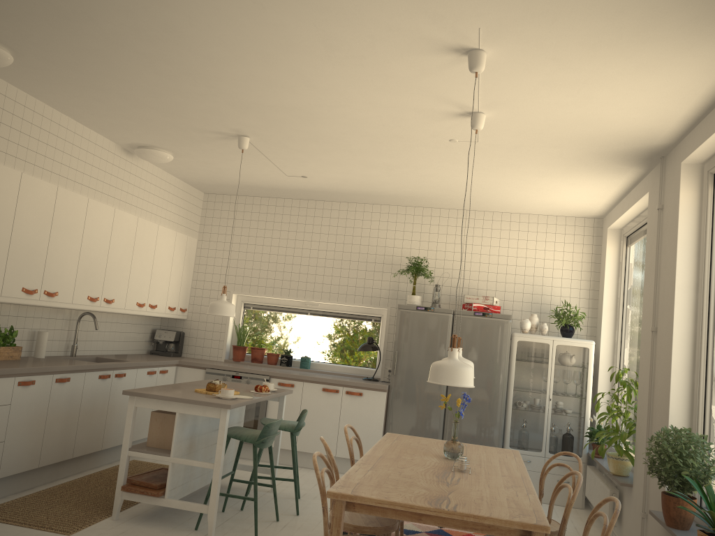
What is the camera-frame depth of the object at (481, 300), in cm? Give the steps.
Edges: (464, 298), (499, 301)
Actual span across the line of sight: about 36.9 cm
Apparent span = sqrt((499 - 464)^2 + (301 - 298)^2) = 35 px
Focal length: about 620 px
Depth = focal length * actual span / apparent span = 620 * 36.9 / 35 = 653.7 cm
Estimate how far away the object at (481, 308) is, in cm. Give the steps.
Edges: (462, 306), (500, 310)
Actual span across the line of sight: about 40.2 cm
Apparent span = sqrt((500 - 462)^2 + (310 - 306)^2) = 38 px
Depth = focal length * actual span / apparent span = 620 * 40.2 / 38 = 655.9 cm
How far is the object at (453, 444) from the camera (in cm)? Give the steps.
Edges: (462, 392), (453, 460)
Actual span across the line of sight: about 39.7 cm
Apparent span = sqrt((462 - 453)^2 + (460 - 392)^2) = 69 px
Depth = focal length * actual span / apparent span = 620 * 39.7 / 69 = 356.7 cm
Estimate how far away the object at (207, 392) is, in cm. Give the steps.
Edges: (194, 391), (239, 393)
Actual span across the line of sight: about 34.0 cm
Apparent span = sqrt((239 - 194)^2 + (393 - 391)^2) = 45 px
Depth = focal length * actual span / apparent span = 620 * 34.0 / 45 = 468.4 cm
